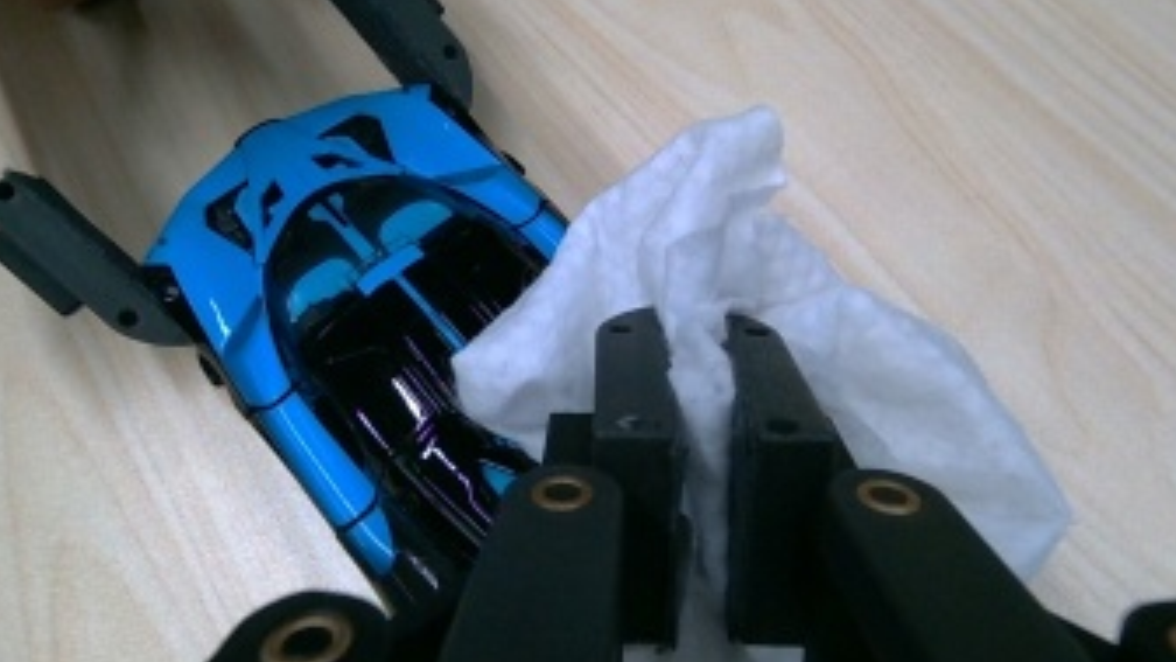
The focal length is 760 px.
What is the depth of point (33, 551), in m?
0.138
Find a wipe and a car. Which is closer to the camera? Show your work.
Wipe: at (680, 246), depth ≈ 8.4 cm
Car: at (362, 236), depth ≈ 13.6 cm
Compare the depths: 8.4 < 13.6
Closer: wipe
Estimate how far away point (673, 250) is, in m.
0.084
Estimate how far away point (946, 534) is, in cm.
6.1
